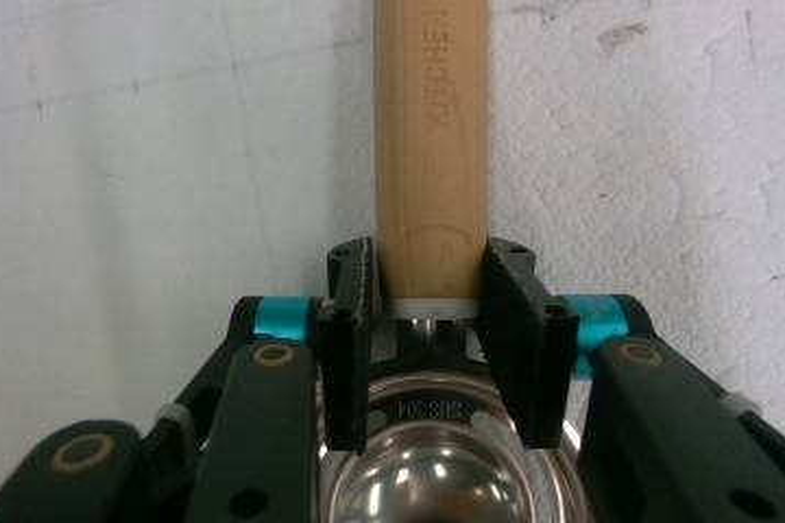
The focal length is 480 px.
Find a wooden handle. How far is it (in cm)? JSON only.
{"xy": [430, 31], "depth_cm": 8.2}
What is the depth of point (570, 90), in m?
0.106
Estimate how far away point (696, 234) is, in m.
0.106
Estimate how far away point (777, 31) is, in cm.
10.4
